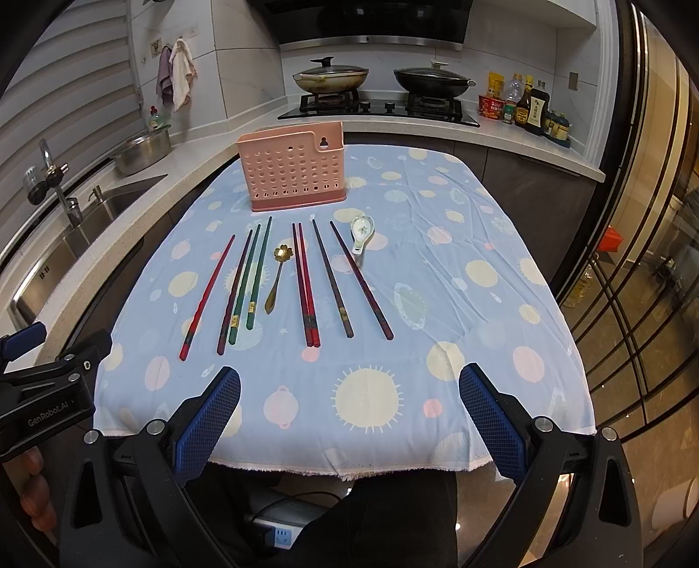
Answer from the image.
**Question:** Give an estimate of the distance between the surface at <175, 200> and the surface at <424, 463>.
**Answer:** approximately 69 cm

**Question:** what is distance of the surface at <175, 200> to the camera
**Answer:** approximately 52 cm

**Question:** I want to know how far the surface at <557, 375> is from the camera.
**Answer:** approximately 25 cm

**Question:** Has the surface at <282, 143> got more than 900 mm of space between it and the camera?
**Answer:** no

